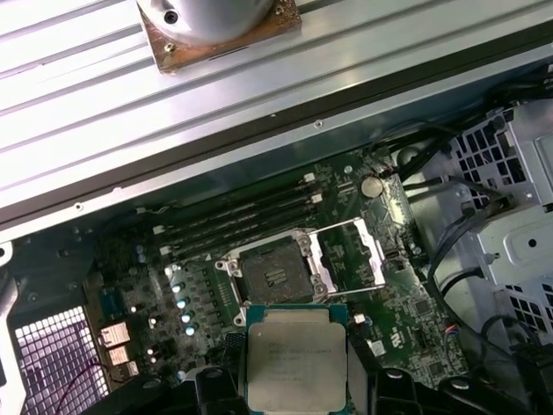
the cpu cover at (353, 256) z distance from camera	332 mm
pixel (81, 36) depth value	367 mm
pixel (101, 320) to the cpu cover at (353, 256) dist	239 mm
camera-to-pixel (255, 206) distance	334 mm
pixel (432, 199) depth	349 mm
depth of pixel (495, 146)	282 mm
pixel (101, 320) z-depth	312 mm
camera depth of pixel (69, 36)	367 mm
